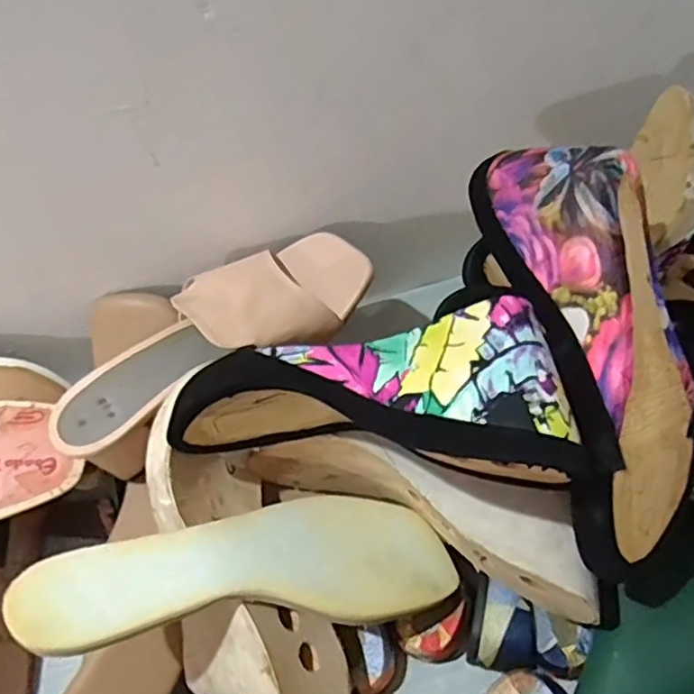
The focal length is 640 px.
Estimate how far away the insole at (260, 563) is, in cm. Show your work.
Edge pixels: (3, 598), (448, 552)
Actual size: about 26.1 cm
Size in the image = sqrt((448 - 3)^2 + (598 - 552)^2) = 447 px
Depth = focal length * actual size / size in the image = 640 * 26.1 / 447 = 37.4 cm
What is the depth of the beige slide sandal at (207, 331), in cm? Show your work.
Edge pixels: (52, 442), (341, 236)
Actual size: about 25.4 cm
Size in the image = sqrt((341 - 52)^2 + (442 - 236)^2) = 355 px
Depth = focal length * actual size / size in the image = 640 * 25.4 / 355 = 45.8 cm
